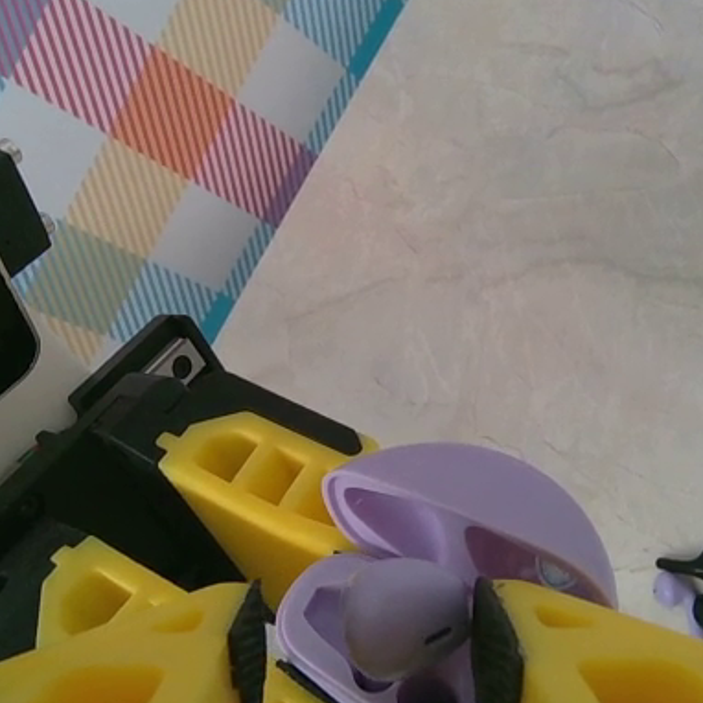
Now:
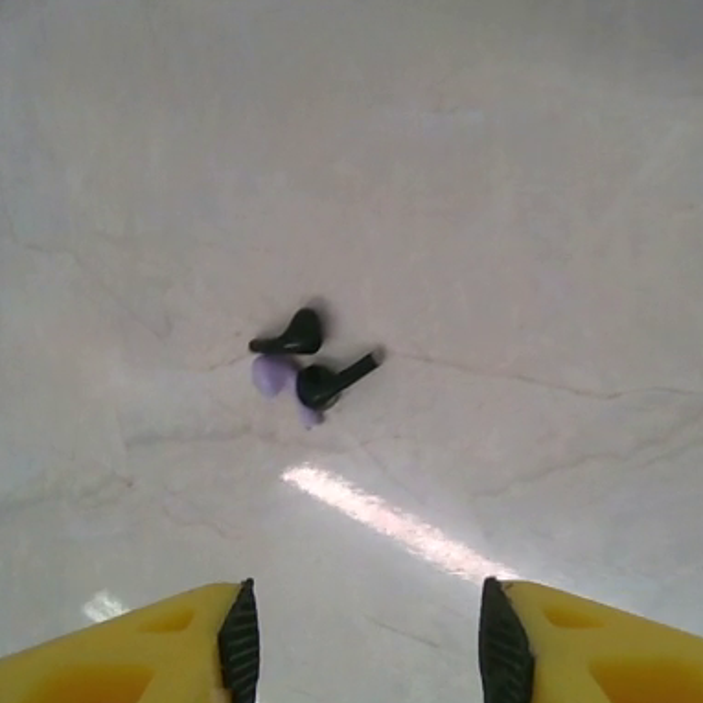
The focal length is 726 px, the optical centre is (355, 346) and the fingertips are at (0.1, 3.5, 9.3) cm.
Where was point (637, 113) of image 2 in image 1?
out of view
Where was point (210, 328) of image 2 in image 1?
[623, 538]
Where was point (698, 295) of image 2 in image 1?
out of view
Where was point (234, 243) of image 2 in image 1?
[662, 480]
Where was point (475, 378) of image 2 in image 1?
out of view
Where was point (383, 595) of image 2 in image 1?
out of view
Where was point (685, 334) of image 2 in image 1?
out of view
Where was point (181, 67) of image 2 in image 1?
[652, 347]
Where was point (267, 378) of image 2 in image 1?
[669, 590]
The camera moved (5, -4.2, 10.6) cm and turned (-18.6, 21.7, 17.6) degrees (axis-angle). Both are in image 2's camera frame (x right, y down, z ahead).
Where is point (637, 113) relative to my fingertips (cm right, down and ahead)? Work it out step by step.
Match in image 1: out of view, so can't triangulate
Estimated depth ≈ 20.5 cm
Right of the camera = (x − centre x) × depth / focal length = (637 − 355) × 20.5 / 726 = 8.0 cm
Down from the camera = (y − centre y) × depth / focal length = (113 − 346) × 20.5 / 726 = -6.6 cm
From the fingertips = (right, down, depth) − fingertips = (8.0, -6.6, 20.5) − (0.1, 3.5, 9.3) = (7.9, -10.1, 11.2) cm
Would the fingertips close on that exact spot? no
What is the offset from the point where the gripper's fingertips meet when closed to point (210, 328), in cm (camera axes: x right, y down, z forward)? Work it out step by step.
Match in image 1: (623, 538)
Lens distortion: small
With the camera's turn undone = (623, 538) rotated by (18.6, -21.7, -17.6) degrees = (343, 253)
Disparity in x = 343 − 210 = 133 px
Pixels from centre = 343 − 355 = -12 px
Depth = (focal length × move right − pixels from centre × move ahead) / disparity = (726 × 5 − (-12) × 10.6) / 133 = (3630 − (-127.2)) / 133 = 3757.2 / 133 = 28.2 cm
Right of the camera = (x − centre x) × depth / focal length = (210 − 355) × 28.2 / 726 = -5.6 cm
Down from the camera = (y − centre y) × depth / focal length = (328 − 346) × 28.2 / 726 = -0.7 cm
From the fingertips = (right, down, depth) − fingertips = (-5.6, -0.7, 28.2) − (0.1, 3.5, 9.3) = (-5.7, -4.2, 18.9) cm
Would the fingertips close on that exact spot? no
